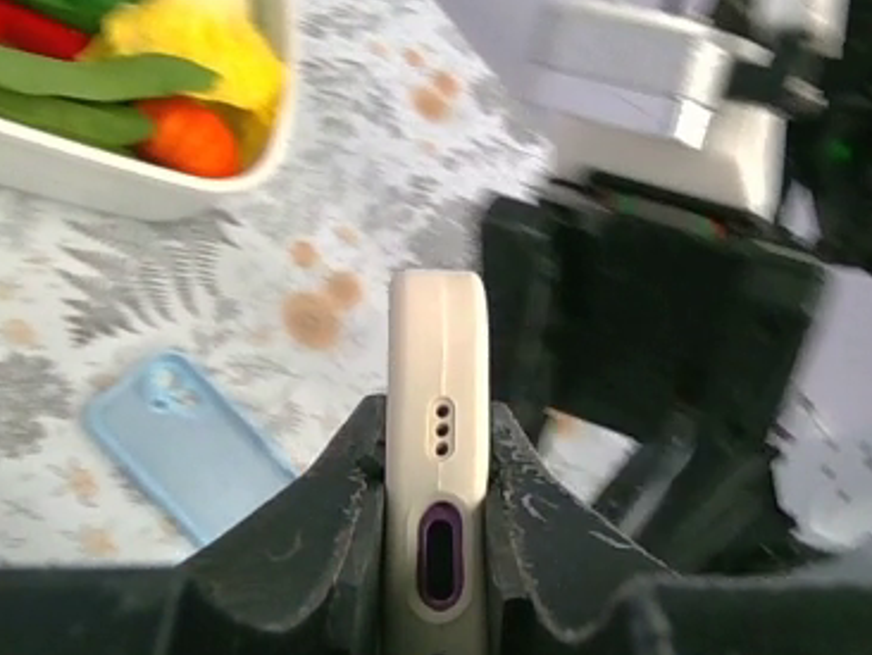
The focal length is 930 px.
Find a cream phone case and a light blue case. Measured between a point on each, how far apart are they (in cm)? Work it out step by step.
Cream phone case: at (434, 637), depth ≈ 9.4 cm
Light blue case: at (165, 422), depth ≈ 55.9 cm
Offset across the image ≈ 17.3 cm
Depth offset = 55.9 - 9.4 = 46.5 cm
Total distance = √(offset across the image² + depth offset²) = √(17.3² + 46.5²) = 49.6 cm
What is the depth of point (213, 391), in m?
0.585
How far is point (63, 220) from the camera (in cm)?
58.5
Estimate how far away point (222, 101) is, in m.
0.580
